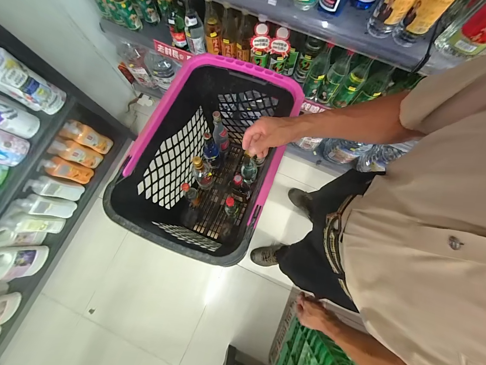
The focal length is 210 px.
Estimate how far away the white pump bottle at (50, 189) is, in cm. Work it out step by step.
Opposite edges: (27, 181), (82, 194)
Actual size ≈ 27.4 cm
Size in pixels = √((82 - 27)² + (194 - 181)²) = 57 px
Depth = focal length × actual size / size in pixels = 210 × 27.4 / 57 = 100.9 cm
